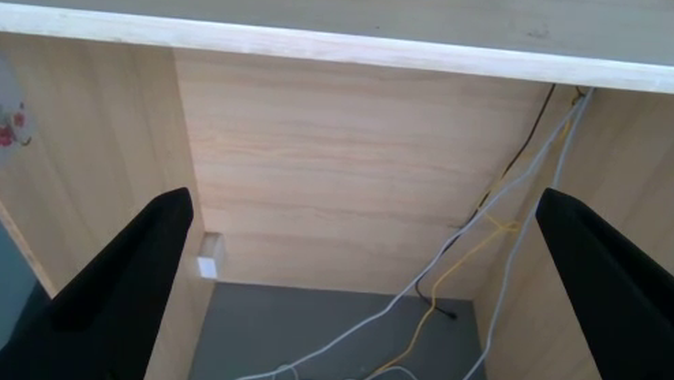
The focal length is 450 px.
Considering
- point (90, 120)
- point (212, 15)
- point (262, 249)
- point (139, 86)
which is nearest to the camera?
point (212, 15)

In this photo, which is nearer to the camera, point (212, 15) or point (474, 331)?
point (212, 15)

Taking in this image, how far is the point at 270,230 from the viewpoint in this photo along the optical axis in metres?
1.07

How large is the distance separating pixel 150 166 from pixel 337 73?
0.35 meters

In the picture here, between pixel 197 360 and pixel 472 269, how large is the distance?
2.366 feet

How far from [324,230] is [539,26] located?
0.81 metres

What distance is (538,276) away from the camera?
2.953 ft

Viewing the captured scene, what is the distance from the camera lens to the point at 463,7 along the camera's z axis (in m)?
0.32

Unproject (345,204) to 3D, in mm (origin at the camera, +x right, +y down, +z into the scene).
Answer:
(22, 35, 1016)

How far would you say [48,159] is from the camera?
0.46 meters

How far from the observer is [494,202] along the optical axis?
982 millimetres

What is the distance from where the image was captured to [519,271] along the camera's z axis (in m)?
0.98

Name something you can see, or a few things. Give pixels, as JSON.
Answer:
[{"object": "cables", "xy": [433, 300]}]

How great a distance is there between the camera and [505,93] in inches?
32.57

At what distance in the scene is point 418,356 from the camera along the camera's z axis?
1.11 m

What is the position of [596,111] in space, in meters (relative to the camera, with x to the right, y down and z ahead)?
(0.438, -0.131, 0.770)

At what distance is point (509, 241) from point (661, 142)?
0.45 metres

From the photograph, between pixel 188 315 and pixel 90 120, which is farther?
pixel 188 315
